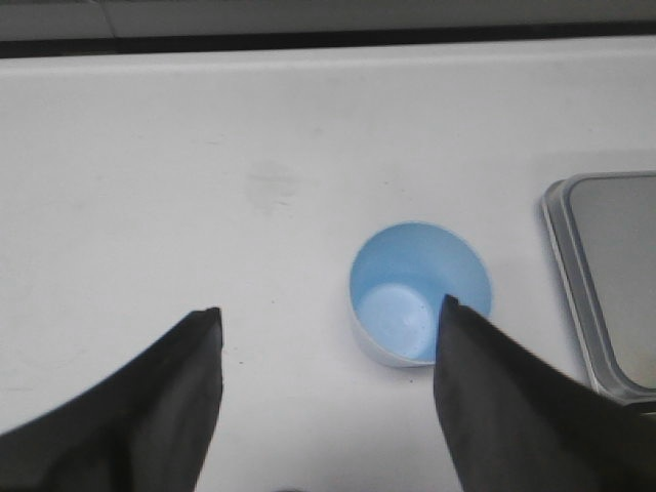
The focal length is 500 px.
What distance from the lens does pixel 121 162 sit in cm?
37.1

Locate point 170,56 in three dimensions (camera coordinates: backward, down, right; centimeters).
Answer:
(-41.4, -13.6, -13.0)

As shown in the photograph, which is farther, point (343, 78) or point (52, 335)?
point (343, 78)

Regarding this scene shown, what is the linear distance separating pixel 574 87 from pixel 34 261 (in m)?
0.43

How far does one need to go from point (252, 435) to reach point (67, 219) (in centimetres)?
19.3

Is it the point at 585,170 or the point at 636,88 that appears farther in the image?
the point at 636,88

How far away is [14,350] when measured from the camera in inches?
12.32

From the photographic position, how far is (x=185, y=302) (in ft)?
1.08

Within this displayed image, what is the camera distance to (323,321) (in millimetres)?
330

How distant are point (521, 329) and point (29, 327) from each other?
317 millimetres

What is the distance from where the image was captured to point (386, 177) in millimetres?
378

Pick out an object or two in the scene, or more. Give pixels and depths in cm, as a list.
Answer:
- cup (419, 292): 33.9 cm

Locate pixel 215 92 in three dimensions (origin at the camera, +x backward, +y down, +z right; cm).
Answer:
(-40.2, -10.4, -9.0)

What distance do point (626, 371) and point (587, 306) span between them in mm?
41

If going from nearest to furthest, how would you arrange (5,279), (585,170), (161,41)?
(5,279) → (585,170) → (161,41)

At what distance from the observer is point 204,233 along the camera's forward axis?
0.35 meters

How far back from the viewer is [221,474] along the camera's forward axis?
0.954 feet

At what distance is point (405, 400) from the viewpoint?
1.028ft
